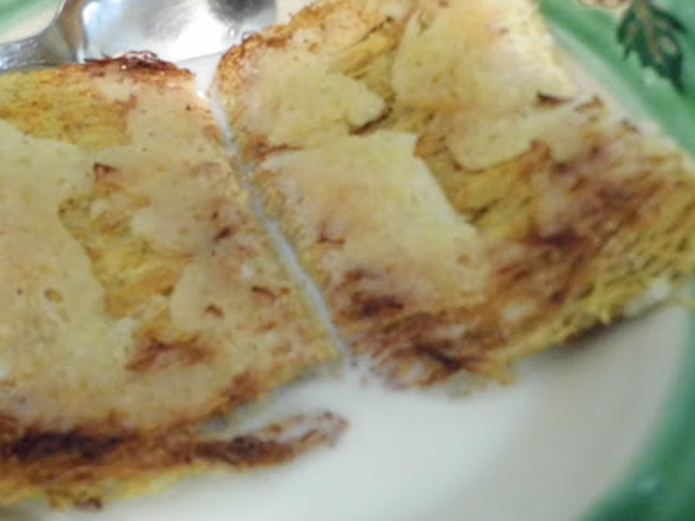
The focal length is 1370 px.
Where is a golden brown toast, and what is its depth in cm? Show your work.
Position in the image: (91, 288)
Edges: (6, 75), (169, 480)
Apparent size = √((169 − 6)² + (480 − 75)²) = 437 px
Physical size ≈ 9.0 cm
Depth = focal length × physical size / apparent size = 1370 × 9.0 / 437 = 28.2 cm
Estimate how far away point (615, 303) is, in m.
0.274
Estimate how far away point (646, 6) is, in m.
0.309
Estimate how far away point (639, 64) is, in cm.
30.3
